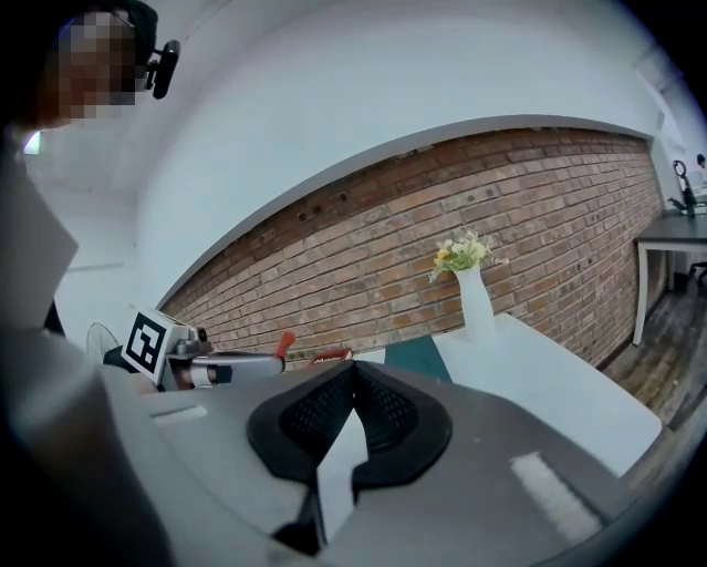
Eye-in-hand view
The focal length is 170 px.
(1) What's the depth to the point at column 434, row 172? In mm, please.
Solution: 513
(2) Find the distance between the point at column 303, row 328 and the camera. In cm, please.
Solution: 74.6
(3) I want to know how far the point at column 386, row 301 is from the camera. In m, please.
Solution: 0.630
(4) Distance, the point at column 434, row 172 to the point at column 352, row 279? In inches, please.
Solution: 20.4
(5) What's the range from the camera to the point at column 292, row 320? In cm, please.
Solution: 75.7
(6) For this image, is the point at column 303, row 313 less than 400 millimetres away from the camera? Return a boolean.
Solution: false
